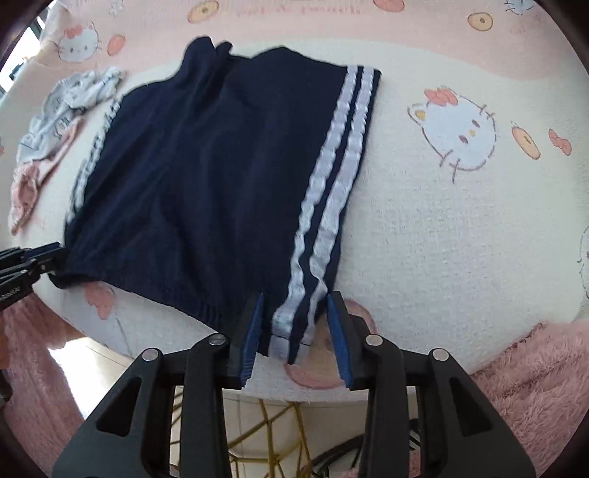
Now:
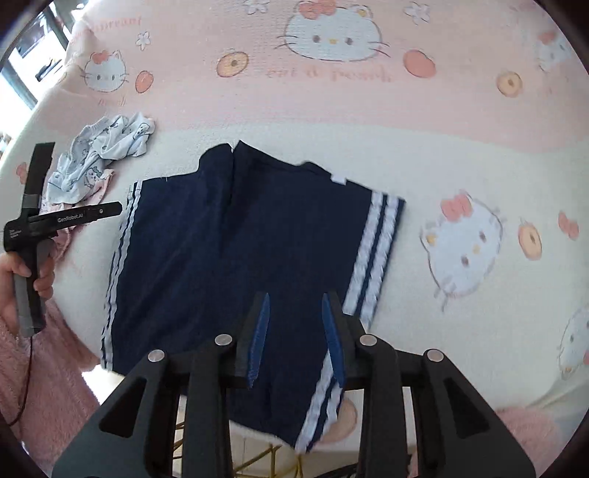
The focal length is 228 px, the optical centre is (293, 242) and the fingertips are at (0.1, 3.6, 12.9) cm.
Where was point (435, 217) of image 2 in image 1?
[421, 101]
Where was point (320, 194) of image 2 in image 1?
[293, 72]
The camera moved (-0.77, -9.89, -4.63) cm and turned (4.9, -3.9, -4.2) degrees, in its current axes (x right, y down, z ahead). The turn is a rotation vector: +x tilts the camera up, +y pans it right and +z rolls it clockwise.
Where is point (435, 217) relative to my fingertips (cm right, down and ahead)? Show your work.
Match in image 1: (421, 101)
Lens distortion: too large to triangulate
Depth by eye ≈ 22.9 cm
Right of the camera ≈ 16.7 cm
Down from the camera ≈ -2.9 cm
From the fingertips = (right, down, depth) - fingertips = (16.7, -2.9, 22.9) - (0.1, 3.6, 12.9) = (16.6, -6.5, 10.0) cm
Is that point where the fingertips would close? no
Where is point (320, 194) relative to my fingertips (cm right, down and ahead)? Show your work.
Match in image 1: (293, 72)
Lens distortion: too large to triangulate
Depth by eye ≈ 25.6 cm
Right of the camera = (x - centre x) * depth / focal length = (320 - 293) * 25.6 / 228 = 3.0 cm
Down from the camera = (y - centre y) * depth / focal length = (194 - 242) * 25.6 / 228 = -5.4 cm
From the fingertips = (right, down, depth) - fingertips = (3.0, -5.4, 25.6) - (0.1, 3.6, 12.9) = (2.9, -9.0, 12.7) cm
Is that point where the fingertips would close? no
